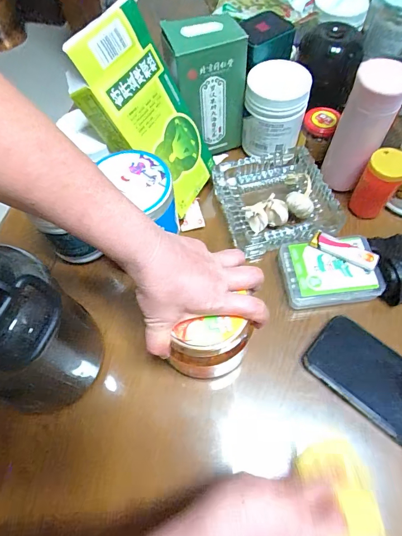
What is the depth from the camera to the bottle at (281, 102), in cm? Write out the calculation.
Edges: (280, 59), (269, 155)
True size across the view: about 14.3 cm
Apparent size = sqrt((280 - 269)^2 + (155 - 59)^2) = 97 px
Focal length: about 350 px
Depth = focal length * true size / apparent size = 350 * 14.3 / 97 = 51.6 cm
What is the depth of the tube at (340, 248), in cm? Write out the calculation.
Edges: (313, 236), (377, 265)
True size across the view: about 8.7 cm
Apparent size = sqrt((377 - 313)^2 + (265 - 236)^2) = 70 px
Depth = focal length * true size / apparent size = 350 * 8.7 / 70 = 43.5 cm
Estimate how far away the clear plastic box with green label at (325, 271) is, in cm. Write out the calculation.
Edges: (282, 281), (378, 268)
True size across the view: about 12.5 cm
Apparent size = sqrt((378 - 282)^2 + (281 - 268)^2) = 97 px
Depth = focal length * true size / apparent size = 350 * 12.5 / 97 = 45.1 cm
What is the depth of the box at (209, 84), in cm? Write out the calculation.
Edges: (199, 17), (214, 154)
True size across the view: about 20.1 cm
Apparent size = sqrt((214 - 199)^2 + (154 - 17)^2) = 138 px
Depth = focal length * true size / apparent size = 350 * 20.1 / 138 = 51.0 cm
